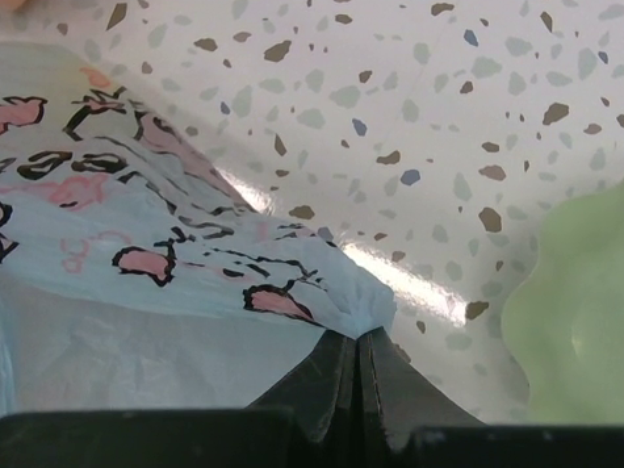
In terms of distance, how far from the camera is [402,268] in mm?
393

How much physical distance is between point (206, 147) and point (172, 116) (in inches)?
1.50

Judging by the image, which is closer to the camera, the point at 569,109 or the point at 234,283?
the point at 234,283

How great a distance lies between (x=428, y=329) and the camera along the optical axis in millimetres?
383

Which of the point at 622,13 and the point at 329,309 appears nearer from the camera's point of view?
the point at 329,309

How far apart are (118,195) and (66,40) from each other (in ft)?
1.020

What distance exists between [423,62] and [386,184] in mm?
105

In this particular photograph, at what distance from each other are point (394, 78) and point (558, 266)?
7.66 inches

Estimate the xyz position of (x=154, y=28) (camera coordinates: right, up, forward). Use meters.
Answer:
(-0.127, 0.167, 0.442)

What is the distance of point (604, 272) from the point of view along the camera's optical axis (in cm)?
37.1

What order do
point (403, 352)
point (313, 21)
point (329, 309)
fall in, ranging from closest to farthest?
point (329, 309)
point (403, 352)
point (313, 21)

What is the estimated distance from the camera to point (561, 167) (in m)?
0.393

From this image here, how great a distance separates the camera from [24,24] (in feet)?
1.487

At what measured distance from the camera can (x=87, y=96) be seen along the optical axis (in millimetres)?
351

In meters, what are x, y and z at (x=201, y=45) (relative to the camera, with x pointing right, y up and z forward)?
(-0.088, 0.152, 0.436)

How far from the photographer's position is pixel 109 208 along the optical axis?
0.185 meters

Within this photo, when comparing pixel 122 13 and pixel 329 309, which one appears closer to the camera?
pixel 329 309

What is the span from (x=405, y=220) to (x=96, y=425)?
0.374 metres

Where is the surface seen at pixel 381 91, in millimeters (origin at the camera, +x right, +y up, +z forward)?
(56, 114, 416)

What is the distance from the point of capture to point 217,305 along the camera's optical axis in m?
0.142

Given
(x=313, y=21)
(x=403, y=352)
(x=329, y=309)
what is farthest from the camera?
(x=313, y=21)

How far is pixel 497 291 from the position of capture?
383 millimetres

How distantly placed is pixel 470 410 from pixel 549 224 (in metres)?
0.151
